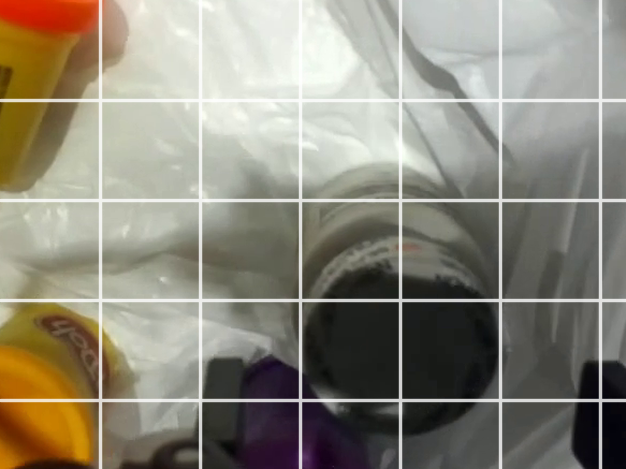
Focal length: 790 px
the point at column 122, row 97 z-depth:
21.9 cm
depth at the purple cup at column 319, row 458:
19.1 cm
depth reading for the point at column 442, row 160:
21.3 cm
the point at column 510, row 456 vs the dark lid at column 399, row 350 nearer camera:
The dark lid at column 399, row 350
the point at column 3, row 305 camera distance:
23.8 cm
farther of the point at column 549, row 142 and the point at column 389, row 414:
The point at column 549, row 142
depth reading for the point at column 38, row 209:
22.5 cm
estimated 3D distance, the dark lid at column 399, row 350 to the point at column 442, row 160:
7.3 cm
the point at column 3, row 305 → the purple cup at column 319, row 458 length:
11.3 cm
